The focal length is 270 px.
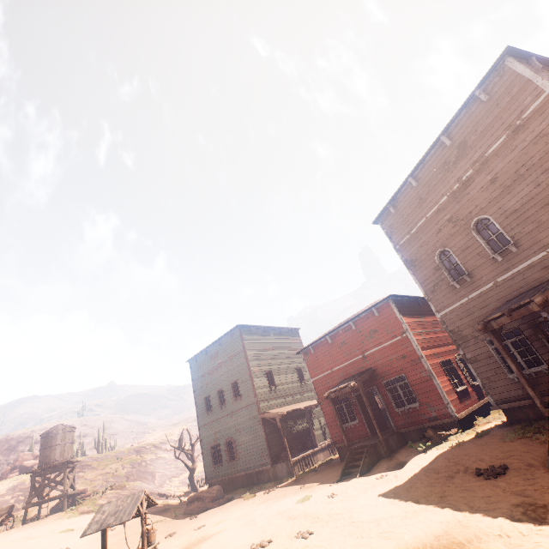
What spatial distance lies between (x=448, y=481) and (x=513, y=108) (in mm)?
12248

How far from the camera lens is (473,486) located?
23.6 ft

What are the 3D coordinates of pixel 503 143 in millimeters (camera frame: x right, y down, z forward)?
(8133, -4654, 9766)

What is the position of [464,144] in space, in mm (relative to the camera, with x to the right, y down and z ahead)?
(7609, -5204, 10992)

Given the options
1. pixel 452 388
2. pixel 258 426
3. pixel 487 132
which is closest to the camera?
pixel 487 132

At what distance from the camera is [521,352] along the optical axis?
12.6m

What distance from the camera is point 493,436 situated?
9945 millimetres

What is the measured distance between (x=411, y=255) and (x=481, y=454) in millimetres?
8489

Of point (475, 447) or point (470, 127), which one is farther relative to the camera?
point (470, 127)

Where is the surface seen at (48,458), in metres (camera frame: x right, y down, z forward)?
(-19.34, 15.74, 23.48)

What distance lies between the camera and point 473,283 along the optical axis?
1124 cm

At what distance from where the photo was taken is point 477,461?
845 cm

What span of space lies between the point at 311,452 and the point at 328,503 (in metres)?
9.97

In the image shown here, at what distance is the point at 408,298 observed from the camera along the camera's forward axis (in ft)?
53.7

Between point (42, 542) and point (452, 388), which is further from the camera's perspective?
point (42, 542)

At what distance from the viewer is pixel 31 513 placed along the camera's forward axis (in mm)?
27016

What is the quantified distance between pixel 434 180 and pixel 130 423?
84.3 meters

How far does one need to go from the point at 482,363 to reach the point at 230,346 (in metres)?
17.5

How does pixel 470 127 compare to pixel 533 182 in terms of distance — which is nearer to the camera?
pixel 533 182

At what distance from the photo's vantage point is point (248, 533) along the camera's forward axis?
31.3 feet

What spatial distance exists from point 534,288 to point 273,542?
11234 millimetres

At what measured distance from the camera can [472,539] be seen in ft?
16.5

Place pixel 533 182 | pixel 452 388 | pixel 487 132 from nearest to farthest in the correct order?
pixel 533 182, pixel 487 132, pixel 452 388
